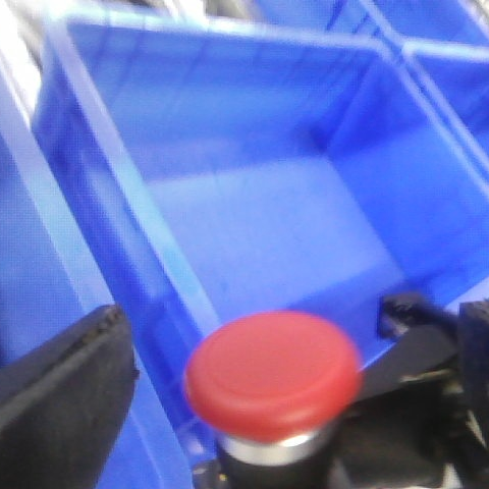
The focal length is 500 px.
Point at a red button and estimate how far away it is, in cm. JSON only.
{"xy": [272, 376], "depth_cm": 12.0}
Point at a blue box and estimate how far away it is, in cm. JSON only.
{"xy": [35, 275], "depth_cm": 28.2}
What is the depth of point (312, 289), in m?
0.57
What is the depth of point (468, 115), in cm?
106.0
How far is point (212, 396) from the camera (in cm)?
12.1
